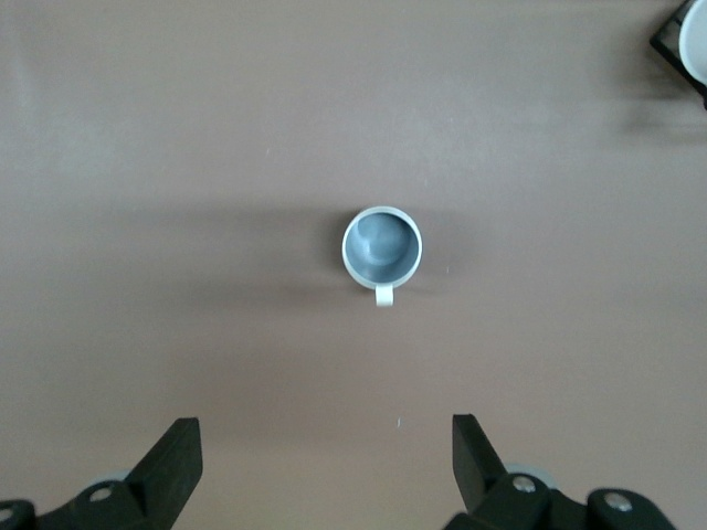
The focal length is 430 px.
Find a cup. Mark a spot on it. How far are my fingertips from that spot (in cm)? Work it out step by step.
Where the fingertips would meet: at (328, 422), depth ≈ 16.4 cm
Cup: at (381, 247), depth ≈ 51.3 cm
Forward = object depth - fingertip depth = 51.3 - 16.4 = 34.9 cm
Right of the fingertips ≈ 4.1 cm
Down from the fingertips ≈ -8.2 cm
Straight-line distance = √(forward² + right² + down²) = √(34.9² + 4.1² + (-8.2)²) = 36.1 cm
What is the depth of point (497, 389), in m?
0.569
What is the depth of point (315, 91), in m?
0.498
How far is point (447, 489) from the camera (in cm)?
60.7
